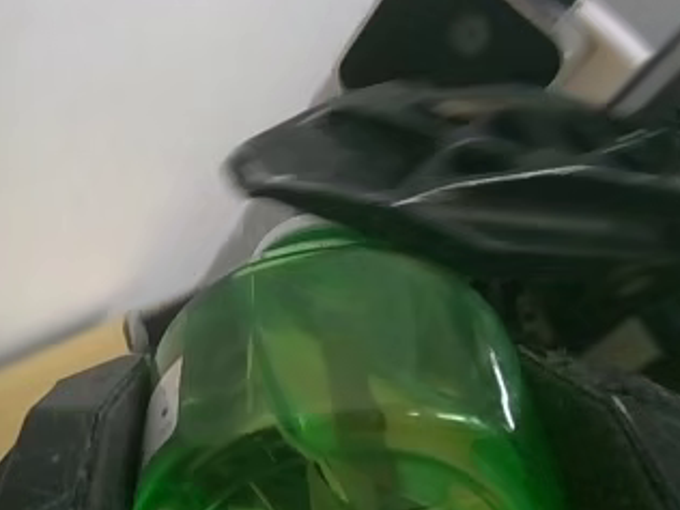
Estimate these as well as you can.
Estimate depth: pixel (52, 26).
around 33.3 cm
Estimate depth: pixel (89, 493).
around 6.6 cm
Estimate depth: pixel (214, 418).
around 7.6 cm
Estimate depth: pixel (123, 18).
around 38.0 cm
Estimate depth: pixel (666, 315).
around 13.1 cm
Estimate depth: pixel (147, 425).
around 8.5 cm
